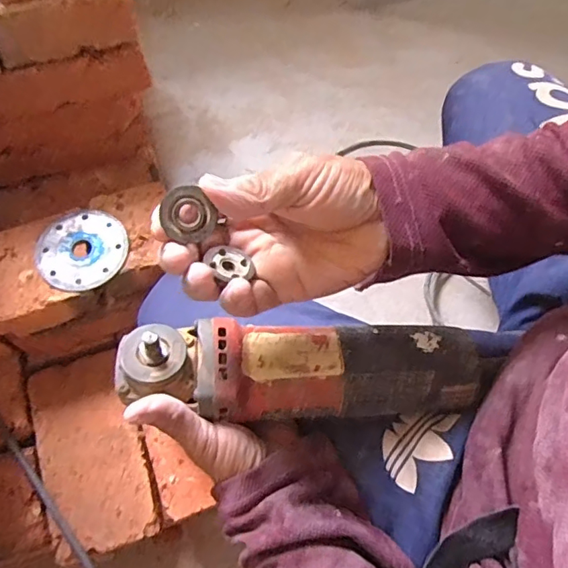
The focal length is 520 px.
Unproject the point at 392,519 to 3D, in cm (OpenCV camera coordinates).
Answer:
(7.2, 15.6, 34.7)

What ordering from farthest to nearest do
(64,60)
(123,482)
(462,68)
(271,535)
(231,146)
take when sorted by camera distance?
1. (462,68)
2. (231,146)
3. (123,482)
4. (64,60)
5. (271,535)

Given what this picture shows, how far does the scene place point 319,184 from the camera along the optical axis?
0.275 metres

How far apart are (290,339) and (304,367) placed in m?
0.022

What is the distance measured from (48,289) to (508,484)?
424 mm

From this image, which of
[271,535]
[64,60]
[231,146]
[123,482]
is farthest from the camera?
[231,146]

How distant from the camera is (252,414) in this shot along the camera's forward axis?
34.4 centimetres

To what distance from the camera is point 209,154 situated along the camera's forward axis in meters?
0.804

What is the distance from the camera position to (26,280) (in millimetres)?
506

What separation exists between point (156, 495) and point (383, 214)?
1.291 ft

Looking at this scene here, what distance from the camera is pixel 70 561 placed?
50.2 cm

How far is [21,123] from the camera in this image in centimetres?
52.2

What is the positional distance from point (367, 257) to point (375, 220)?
21 millimetres

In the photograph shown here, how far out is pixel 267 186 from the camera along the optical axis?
0.270 m

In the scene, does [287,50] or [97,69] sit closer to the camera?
[97,69]

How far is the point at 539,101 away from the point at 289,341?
0.369 metres

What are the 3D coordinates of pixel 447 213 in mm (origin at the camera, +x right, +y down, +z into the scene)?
(95, -41, 306)

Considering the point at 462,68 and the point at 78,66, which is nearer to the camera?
the point at 78,66

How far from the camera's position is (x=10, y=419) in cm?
54.4

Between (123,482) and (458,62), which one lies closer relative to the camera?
(123,482)

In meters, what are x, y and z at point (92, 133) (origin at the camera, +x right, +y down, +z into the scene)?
(-0.203, -0.159, 0.556)

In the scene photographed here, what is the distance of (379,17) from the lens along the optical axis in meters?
0.934

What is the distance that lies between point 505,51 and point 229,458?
890 mm
